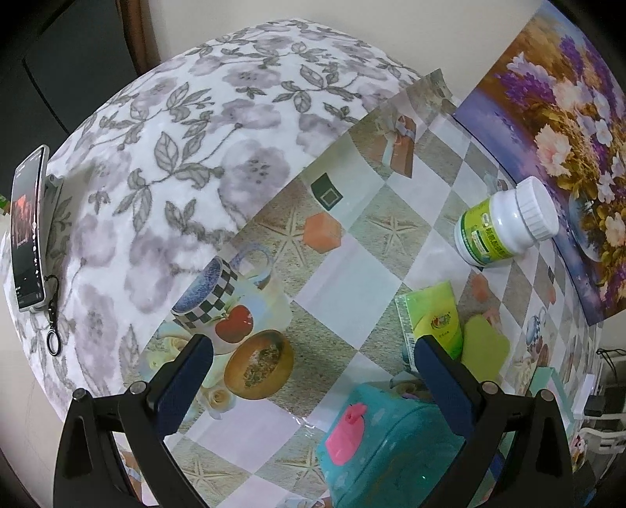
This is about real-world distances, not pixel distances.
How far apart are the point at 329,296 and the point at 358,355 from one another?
0.051 m

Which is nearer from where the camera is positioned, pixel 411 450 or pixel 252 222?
pixel 411 450

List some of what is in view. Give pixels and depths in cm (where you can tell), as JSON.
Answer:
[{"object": "floral blanket", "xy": [164, 164], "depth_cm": 17.8}, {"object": "teal bag", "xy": [395, 449], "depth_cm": 7.9}, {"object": "phone", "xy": [27, 231]}]

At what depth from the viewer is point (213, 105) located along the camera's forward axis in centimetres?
20.2

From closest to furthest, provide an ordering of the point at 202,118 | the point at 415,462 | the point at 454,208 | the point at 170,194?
the point at 415,462 < the point at 170,194 < the point at 202,118 < the point at 454,208

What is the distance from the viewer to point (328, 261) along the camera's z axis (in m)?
0.178

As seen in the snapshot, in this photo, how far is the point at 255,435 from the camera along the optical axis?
0.142 meters

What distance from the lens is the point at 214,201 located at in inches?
7.04

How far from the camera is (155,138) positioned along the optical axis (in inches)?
7.18

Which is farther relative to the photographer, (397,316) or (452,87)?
(452,87)

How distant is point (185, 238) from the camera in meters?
0.168

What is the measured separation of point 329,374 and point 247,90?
0.301 metres

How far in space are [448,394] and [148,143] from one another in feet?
0.996

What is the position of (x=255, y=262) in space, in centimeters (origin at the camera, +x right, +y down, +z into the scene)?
(-3.8, -0.4, 15.9)

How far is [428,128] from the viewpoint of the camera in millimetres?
245

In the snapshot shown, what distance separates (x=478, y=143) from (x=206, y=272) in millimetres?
402

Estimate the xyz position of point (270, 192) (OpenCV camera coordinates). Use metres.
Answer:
(-0.034, -0.062, 0.188)

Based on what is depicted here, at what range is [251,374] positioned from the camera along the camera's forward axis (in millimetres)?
149
